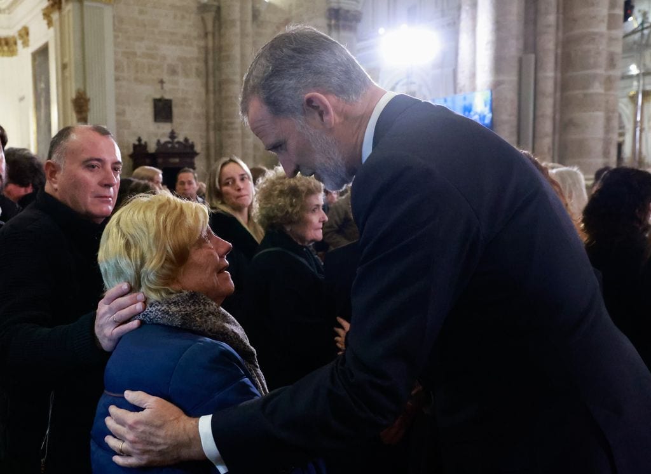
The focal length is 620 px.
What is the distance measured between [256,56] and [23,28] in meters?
18.6

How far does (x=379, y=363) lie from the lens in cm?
135

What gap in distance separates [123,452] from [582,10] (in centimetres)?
903

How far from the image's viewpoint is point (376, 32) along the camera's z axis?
26.4m

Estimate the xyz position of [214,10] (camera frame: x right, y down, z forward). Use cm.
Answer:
(-254, -518, 1428)

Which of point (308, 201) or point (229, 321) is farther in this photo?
point (308, 201)

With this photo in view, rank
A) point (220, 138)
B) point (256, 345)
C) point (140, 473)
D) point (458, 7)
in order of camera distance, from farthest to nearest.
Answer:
point (458, 7) → point (220, 138) → point (256, 345) → point (140, 473)

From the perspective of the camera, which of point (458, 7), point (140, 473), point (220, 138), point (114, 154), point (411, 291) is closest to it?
point (411, 291)

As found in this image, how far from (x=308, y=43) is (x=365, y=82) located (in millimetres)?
184

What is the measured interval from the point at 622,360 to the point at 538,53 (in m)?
8.45

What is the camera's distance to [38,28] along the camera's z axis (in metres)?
16.4

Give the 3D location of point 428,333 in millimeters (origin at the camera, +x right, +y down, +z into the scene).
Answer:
(224, 212, 1363)

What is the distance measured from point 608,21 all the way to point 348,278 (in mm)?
7854

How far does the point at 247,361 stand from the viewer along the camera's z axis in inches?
72.0

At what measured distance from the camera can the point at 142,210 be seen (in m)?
1.86

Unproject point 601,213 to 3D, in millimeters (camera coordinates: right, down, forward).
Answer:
(1522, -131, 3439)

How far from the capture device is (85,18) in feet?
42.5

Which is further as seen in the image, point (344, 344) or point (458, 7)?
point (458, 7)

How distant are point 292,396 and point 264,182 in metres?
2.42

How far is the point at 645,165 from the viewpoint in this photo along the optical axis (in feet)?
62.0

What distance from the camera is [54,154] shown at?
2711 mm

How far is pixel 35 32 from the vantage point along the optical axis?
16.8 meters

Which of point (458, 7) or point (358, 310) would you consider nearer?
point (358, 310)
